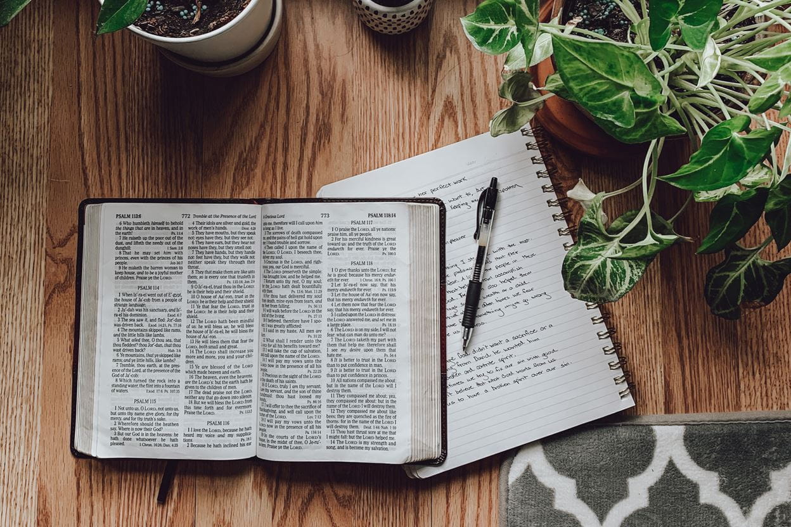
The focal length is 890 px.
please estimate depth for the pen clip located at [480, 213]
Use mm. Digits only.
725
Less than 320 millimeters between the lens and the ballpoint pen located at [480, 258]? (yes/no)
No.
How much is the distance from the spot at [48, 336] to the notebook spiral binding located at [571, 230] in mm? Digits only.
438
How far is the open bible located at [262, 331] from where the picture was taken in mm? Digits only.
721
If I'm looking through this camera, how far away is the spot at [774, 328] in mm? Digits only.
733
